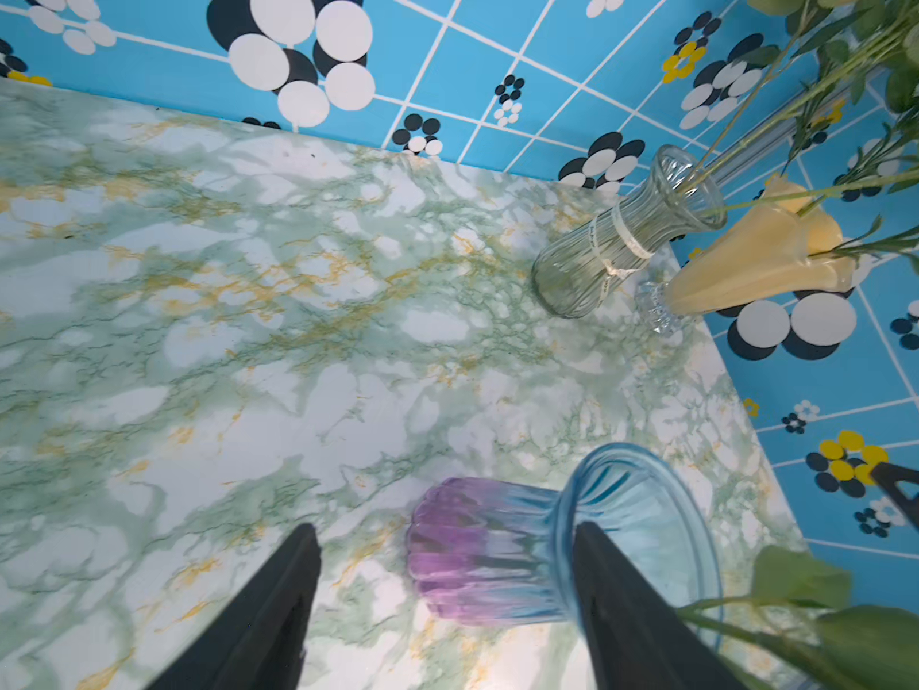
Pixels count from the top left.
Along where the gripper points, the separation between its tips and the vase @ (587, 262) is 38.6 centimetres.
The left/right gap between the gripper fingers and the vase @ (587, 262) measures 18.0 centimetres right.
